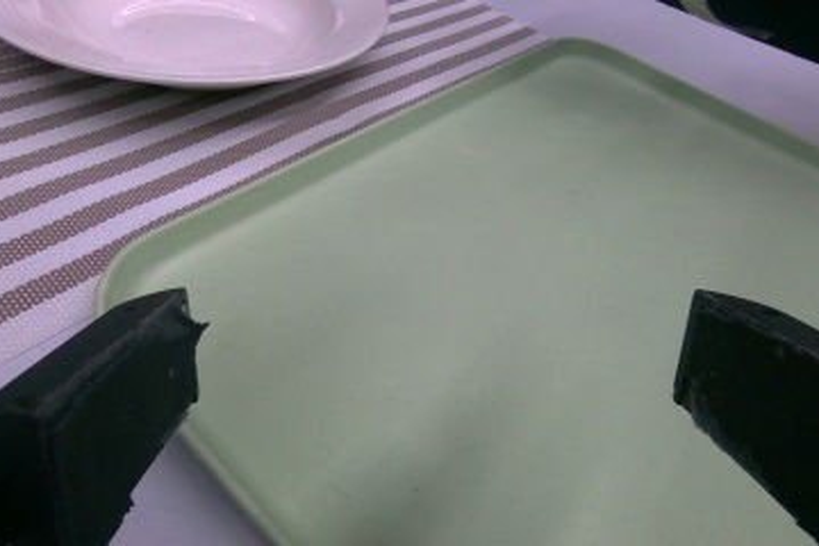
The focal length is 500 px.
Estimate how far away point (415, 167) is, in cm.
24.6
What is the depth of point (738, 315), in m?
0.070
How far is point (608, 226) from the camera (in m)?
0.243
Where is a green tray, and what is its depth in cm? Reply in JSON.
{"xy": [442, 280], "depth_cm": 20.1}
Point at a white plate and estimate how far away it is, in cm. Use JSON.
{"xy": [171, 42], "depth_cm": 27.5}
